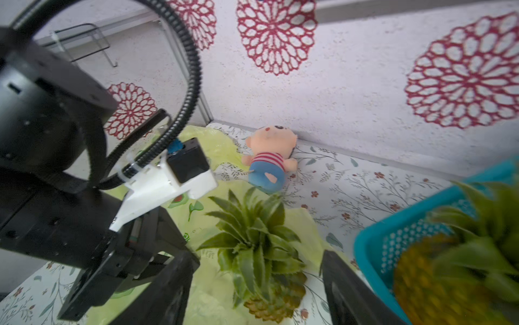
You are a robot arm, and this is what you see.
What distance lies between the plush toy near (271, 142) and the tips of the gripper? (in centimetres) about 34.5 centimetres
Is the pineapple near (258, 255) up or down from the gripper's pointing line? down
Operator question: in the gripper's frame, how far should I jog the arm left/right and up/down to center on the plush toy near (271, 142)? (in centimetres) right by 2.9 centimetres / down by 7.1 centimetres
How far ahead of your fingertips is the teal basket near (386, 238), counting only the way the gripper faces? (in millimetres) about 108 millimetres
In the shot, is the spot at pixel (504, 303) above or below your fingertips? below
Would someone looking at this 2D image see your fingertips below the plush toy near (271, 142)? yes
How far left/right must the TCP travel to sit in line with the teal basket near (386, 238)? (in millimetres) right by 168 millimetres
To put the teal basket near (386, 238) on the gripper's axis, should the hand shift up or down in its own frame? down
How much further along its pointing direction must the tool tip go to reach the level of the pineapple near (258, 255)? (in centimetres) about 5.0 centimetres
